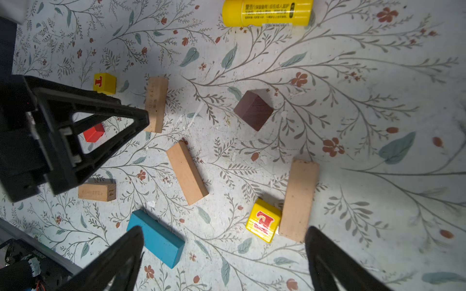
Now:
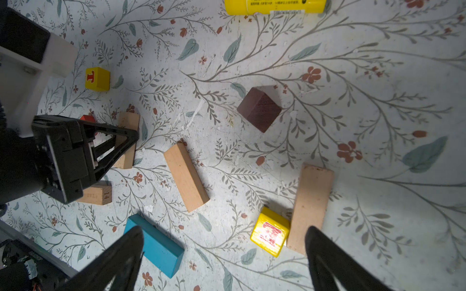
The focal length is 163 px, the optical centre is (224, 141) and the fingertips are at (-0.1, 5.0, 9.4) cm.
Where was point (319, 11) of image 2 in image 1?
[305, 24]
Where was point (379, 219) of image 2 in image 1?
[360, 206]
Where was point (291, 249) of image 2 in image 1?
[283, 236]
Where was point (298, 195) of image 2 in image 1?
[289, 186]
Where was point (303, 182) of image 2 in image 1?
[293, 175]
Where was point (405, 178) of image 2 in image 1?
[382, 169]
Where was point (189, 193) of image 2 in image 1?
[189, 188]
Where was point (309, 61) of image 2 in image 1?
[297, 67]
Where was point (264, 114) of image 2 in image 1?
[257, 114]
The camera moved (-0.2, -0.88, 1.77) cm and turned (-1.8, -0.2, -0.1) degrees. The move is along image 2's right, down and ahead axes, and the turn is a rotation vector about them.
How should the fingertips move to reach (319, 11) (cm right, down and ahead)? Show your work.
Same point in image 1: (305, 24)
Lens distortion: small, but non-square pixels can throw off triangulation
Depth ~ 14.8 cm
Right of the camera ~ 8.7 cm
Down from the camera ~ -11.1 cm
Offset = (right, down, depth) - fingertips = (8.7, -11.1, 14.8) - (-0.1, 5.0, 9.4) = (8.8, -16.1, 5.4) cm
Is that point where the fingertips would close? no
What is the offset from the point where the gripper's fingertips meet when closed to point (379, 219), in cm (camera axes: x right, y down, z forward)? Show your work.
Same point in image 1: (360, 206)
Lens distortion: small
Without the rotation = (360, 206) rotated by (1.8, 0.2, 0.1) degrees = (359, 201)
Parallax in x = 359 - 379 = -20 px
Pixels from centre = 359 - 224 = 135 px
Depth = (focal length * move right - pixels from centre * move ahead) / parallax = (163 * (-0.2) - 135 * 1.77) / (-20) = (-32.6 - 238.95) / (-20) = -271.55 / (-20) = 13.6 cm
Right of the camera ~ 12.9 cm
Down from the camera ~ 6.1 cm
Offset = (right, down, depth) - fingertips = (12.9, 6.1, 13.6) - (-0.1, 5.0, 9.4) = (13.0, 1.1, 4.2) cm
Is that point where the fingertips would close? no
